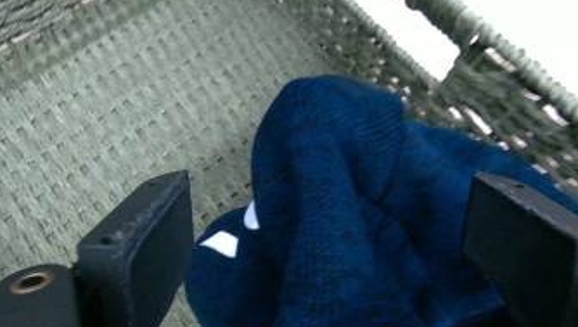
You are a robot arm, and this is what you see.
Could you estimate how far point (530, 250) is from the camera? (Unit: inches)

2.9 inches

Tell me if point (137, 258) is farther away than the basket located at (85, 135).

no

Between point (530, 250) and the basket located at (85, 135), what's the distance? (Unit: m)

0.259 metres

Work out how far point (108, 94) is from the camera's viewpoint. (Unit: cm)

26.2 centimetres

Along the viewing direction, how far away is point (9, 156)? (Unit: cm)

25.1 centimetres

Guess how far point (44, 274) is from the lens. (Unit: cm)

6.4 centimetres

